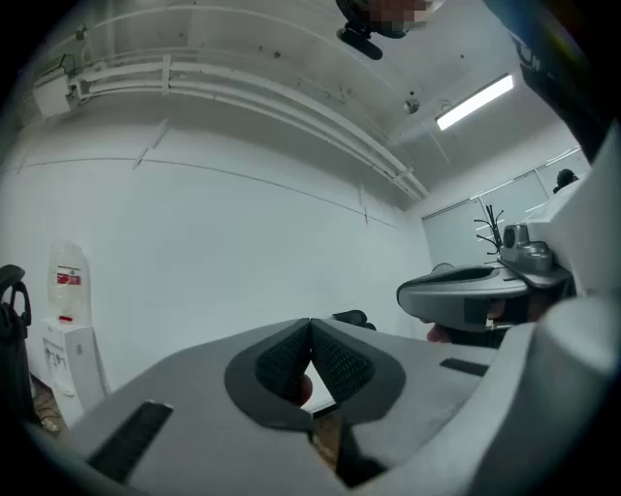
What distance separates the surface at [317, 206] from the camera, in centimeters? Close to 154.9 cm.
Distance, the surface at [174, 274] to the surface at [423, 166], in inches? About 147.2 in, straight-line.
